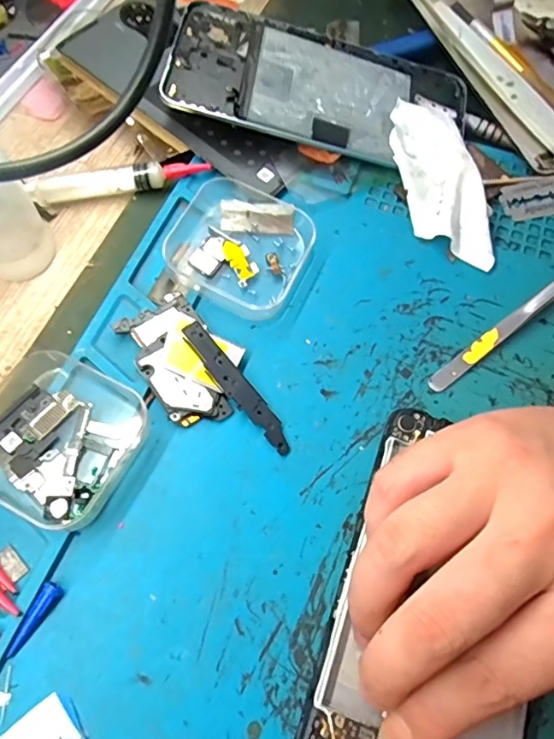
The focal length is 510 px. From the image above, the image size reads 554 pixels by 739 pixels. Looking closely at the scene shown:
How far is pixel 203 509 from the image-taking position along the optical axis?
0.210 m

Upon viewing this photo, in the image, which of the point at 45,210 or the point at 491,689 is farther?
the point at 45,210

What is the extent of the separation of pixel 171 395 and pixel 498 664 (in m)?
0.153

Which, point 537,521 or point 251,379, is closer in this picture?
point 537,521

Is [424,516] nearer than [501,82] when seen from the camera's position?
Yes

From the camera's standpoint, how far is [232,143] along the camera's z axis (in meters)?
0.288

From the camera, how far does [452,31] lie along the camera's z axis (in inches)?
12.38

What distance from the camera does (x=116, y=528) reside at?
20.4 centimetres

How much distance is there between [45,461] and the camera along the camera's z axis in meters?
0.208

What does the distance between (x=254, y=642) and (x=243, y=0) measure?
0.404 m

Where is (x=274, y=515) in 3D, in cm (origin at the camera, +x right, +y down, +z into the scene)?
(-0.1, 6.1, 21.0)

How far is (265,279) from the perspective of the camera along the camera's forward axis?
25.5 cm

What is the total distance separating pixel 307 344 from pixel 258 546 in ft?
0.312

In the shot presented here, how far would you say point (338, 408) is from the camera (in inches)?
9.11

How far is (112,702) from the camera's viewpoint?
0.180m

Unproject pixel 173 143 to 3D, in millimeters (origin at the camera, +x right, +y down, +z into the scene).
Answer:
(-58, -127, 288)

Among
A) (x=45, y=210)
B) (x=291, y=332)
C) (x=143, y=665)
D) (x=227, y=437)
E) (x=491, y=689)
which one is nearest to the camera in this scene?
(x=491, y=689)

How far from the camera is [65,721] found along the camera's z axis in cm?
17.6

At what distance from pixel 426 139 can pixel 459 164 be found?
0.087 ft

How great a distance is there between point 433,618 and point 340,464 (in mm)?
83

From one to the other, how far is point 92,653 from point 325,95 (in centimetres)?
29.2

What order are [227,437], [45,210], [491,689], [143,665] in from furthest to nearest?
[45,210], [227,437], [143,665], [491,689]

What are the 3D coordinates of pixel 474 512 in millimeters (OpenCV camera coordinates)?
(60, 43, 154)
